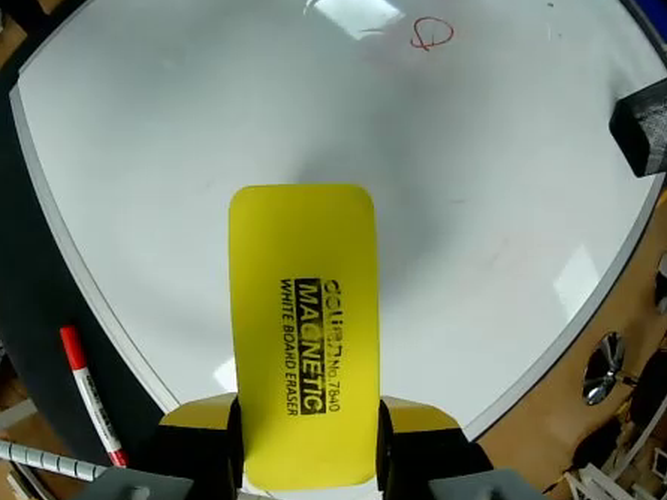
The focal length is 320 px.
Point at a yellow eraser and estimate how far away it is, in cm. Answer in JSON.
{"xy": [304, 259], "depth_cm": 9.3}
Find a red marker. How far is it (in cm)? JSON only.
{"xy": [71, 339], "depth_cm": 20.1}
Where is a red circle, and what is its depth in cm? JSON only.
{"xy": [423, 45], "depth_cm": 19.4}
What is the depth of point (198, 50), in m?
0.198
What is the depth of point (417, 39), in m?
0.194
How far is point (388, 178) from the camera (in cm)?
19.8
